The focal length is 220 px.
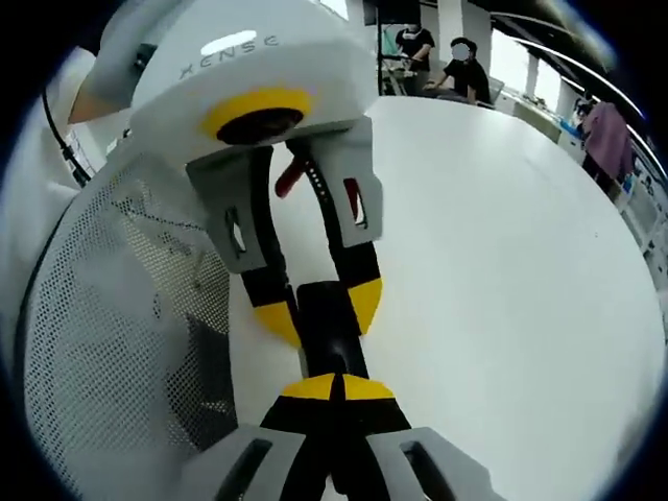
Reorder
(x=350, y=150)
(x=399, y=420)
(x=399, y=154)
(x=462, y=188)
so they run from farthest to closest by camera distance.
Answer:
(x=399, y=154) > (x=462, y=188) > (x=350, y=150) > (x=399, y=420)

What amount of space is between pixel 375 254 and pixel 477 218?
0.175 metres

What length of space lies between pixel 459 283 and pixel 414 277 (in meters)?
0.043

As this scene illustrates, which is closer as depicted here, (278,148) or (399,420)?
(399,420)

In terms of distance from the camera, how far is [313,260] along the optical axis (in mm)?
201

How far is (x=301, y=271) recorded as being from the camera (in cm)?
19.5

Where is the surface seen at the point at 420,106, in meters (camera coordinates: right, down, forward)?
(0.242, -0.456, 0.474)

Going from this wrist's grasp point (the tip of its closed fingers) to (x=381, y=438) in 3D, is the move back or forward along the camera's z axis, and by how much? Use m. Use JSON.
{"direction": "back", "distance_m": 0.075}

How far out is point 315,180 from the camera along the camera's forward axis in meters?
0.110

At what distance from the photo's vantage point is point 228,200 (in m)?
0.100

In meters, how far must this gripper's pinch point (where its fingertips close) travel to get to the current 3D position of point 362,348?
0.028

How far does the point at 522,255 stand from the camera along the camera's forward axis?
0.601 ft

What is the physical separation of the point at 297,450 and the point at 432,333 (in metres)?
0.137

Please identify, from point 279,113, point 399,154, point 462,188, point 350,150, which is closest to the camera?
point 279,113

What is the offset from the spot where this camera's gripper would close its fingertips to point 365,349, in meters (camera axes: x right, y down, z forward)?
(0.011, 0.005, 0.025)

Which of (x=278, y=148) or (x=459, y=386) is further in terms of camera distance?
(x=278, y=148)

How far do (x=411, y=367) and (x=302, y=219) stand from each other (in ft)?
0.583

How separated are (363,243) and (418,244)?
0.099 m

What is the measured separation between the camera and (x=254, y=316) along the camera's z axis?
0.567 ft

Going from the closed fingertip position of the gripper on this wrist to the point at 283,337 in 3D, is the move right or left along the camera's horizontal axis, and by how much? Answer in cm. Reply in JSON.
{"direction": "left", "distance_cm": 5.2}

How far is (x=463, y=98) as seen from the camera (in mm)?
1178

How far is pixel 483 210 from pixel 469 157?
0.495 feet

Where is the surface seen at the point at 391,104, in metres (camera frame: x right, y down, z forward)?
(0.157, -0.450, 0.478)

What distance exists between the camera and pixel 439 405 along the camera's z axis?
12.2 cm

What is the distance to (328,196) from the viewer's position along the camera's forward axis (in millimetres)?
110

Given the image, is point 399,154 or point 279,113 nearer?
point 279,113

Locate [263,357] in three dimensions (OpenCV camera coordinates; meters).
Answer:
(-0.055, 0.070, 0.153)
